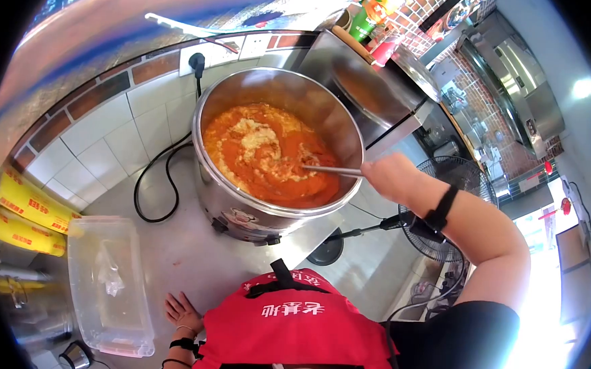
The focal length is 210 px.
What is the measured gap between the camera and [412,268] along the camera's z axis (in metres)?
1.899

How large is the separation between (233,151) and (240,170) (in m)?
0.058

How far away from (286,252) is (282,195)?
29.6cm

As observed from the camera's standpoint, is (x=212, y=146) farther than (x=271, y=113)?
No

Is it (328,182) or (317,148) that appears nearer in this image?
(328,182)

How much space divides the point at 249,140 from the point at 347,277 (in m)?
1.523

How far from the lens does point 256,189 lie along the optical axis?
0.488 metres

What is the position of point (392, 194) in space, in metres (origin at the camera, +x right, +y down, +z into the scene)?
(0.164, 0.016, 0.324)

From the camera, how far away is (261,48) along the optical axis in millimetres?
504

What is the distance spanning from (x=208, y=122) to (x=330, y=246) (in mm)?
1378

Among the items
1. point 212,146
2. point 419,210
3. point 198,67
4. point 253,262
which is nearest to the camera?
point 419,210

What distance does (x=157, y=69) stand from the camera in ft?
1.128

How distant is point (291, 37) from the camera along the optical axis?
54.6cm

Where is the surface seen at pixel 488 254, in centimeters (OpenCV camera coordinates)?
(28.2, 9.7, 18.8)

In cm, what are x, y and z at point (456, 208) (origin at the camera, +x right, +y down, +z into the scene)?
(23.1, 3.2, 23.0)

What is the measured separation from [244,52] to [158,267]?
0.701 meters

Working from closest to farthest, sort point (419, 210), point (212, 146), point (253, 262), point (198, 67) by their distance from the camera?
point (419, 210), point (198, 67), point (212, 146), point (253, 262)

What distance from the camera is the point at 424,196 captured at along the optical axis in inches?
10.77

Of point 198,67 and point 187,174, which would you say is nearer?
point 198,67

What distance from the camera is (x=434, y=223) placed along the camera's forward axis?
0.861ft

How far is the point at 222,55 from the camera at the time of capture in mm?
446

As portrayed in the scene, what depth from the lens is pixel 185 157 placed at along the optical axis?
2.172ft

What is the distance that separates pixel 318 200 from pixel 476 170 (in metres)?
3.197
